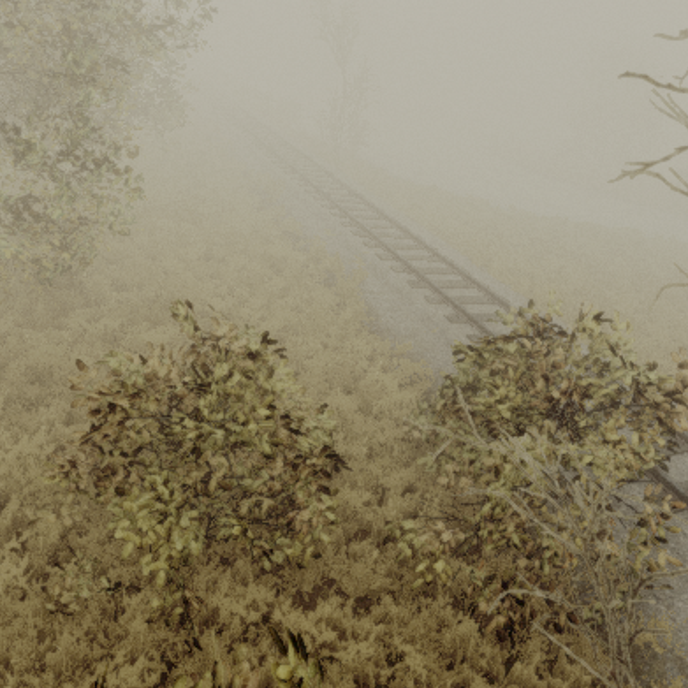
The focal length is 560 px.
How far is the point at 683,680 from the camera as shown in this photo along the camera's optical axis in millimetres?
6345

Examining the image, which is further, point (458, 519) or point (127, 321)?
point (127, 321)

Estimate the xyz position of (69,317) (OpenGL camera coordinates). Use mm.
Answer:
(-5060, 615, -11342)

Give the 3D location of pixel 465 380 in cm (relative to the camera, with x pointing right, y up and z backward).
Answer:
(163, -45, -747)

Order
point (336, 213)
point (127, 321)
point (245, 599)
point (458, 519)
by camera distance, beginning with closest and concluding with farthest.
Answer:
point (245, 599) → point (458, 519) → point (127, 321) → point (336, 213)

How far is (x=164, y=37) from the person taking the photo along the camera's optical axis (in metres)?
21.1

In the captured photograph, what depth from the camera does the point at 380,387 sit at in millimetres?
10670

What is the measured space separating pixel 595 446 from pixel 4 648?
6.09 metres

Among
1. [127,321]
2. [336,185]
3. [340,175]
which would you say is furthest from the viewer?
[340,175]

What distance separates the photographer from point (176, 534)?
5.39 meters

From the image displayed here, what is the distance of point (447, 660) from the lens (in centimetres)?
645

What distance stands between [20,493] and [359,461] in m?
4.36

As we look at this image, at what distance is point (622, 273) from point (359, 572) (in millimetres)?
17381

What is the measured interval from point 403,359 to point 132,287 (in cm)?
611

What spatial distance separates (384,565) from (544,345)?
3370 mm

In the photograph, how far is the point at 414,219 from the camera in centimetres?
2255

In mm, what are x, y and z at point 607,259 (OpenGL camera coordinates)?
(10898, 3506, -21800)

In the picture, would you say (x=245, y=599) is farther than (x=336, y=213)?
No

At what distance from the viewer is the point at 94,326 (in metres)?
10.7

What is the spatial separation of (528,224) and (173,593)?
21925 mm

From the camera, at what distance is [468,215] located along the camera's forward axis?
81.0ft
